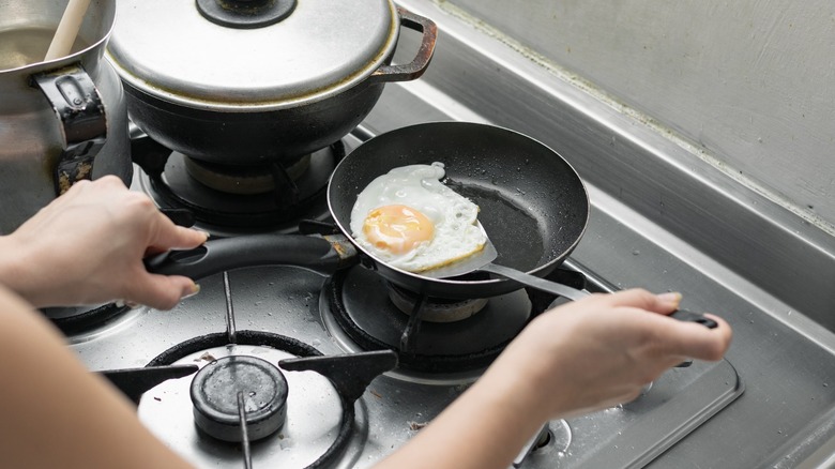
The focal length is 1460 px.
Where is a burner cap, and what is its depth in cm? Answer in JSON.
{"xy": [225, 397], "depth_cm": 100.7}
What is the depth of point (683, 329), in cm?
87.8
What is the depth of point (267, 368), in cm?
103.1
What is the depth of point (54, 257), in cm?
89.1
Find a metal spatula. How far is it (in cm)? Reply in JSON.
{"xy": [532, 281], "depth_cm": 102.9}
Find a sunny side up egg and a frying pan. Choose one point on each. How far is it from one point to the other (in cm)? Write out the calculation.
Sunny side up egg: at (415, 220), depth ≈ 111.8 cm
Frying pan: at (473, 170), depth ≈ 120.8 cm
Difference in the image plane ≈ 6.3 cm
Depth difference = 120.8 - 111.8 = 9.0 cm
Total distance = sqrt(difference in the image plane^2 + depth difference^2) = sqrt(6.3^2 + 9.0^2) = 11.0 cm
